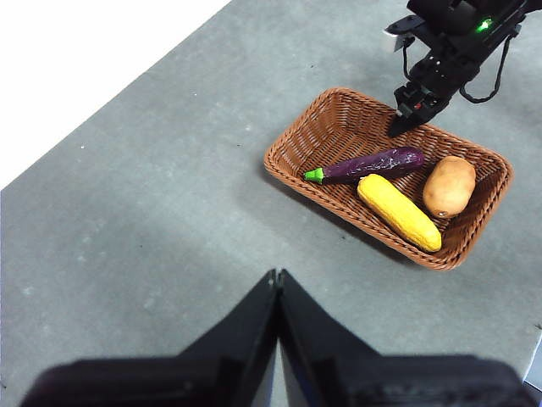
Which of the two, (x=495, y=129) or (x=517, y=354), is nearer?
(x=517, y=354)

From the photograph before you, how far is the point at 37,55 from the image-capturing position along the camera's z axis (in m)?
0.60

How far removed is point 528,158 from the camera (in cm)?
58.0

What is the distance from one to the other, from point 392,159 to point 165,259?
0.35m

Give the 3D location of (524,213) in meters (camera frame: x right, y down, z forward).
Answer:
(0.341, 0.012, 0.533)

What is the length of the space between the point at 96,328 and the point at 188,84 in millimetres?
475

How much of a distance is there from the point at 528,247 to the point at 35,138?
0.79 metres

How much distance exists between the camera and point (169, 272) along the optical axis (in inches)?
21.46

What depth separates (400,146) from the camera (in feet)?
1.89

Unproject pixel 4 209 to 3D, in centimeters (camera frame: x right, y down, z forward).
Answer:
(-45.4, 0.8, 64.2)

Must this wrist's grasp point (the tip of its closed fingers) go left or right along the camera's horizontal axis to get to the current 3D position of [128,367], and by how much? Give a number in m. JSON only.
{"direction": "left", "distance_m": 0.021}

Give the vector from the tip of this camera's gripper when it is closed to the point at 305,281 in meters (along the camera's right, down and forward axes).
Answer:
(0.037, 0.076, 0.381)

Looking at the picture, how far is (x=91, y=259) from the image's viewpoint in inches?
22.50

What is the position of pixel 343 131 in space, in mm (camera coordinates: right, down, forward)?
(108, -119, 633)

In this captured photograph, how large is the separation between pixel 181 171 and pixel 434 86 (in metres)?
0.40

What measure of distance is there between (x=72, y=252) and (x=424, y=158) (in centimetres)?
53.9

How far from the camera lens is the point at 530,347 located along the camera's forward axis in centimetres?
44.5

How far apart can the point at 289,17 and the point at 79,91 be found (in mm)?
457

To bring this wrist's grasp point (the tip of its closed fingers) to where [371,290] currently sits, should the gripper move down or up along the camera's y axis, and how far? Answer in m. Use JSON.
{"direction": "down", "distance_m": 0.085}

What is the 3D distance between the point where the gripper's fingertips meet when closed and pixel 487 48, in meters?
0.40

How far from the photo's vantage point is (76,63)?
26.15 inches

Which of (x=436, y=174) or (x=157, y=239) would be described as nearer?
(x=436, y=174)

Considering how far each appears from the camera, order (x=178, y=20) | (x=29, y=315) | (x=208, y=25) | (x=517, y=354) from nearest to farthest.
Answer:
1. (x=517, y=354)
2. (x=29, y=315)
3. (x=178, y=20)
4. (x=208, y=25)

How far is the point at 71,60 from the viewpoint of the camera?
655mm

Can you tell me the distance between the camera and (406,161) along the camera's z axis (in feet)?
1.76

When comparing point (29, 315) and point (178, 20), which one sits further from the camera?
point (178, 20)

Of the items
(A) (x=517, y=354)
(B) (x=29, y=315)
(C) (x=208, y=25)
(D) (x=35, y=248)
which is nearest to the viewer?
(A) (x=517, y=354)
